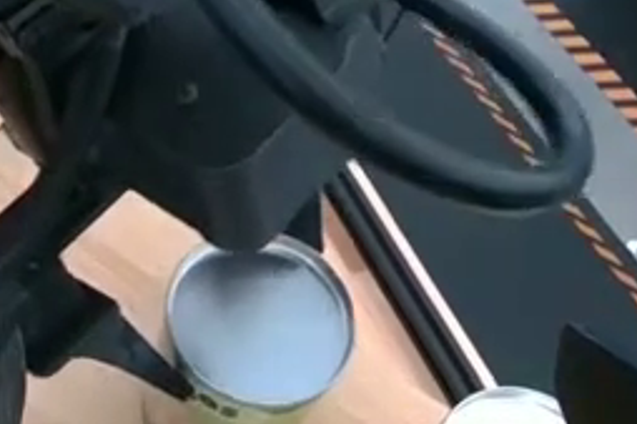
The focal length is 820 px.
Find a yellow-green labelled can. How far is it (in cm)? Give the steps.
Location: (259, 304)
Edge pixels: (172, 345), (336, 380)
Size in the image = sqrt((336 - 172)^2 + (380 - 345)^2) = 168 px
True size ≈ 5.8 cm
Distance = focal length * true size / size in the image = 820 * 5.8 / 168 = 28.3 cm
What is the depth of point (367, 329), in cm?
57.1
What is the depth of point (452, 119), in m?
1.898
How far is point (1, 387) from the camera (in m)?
0.095
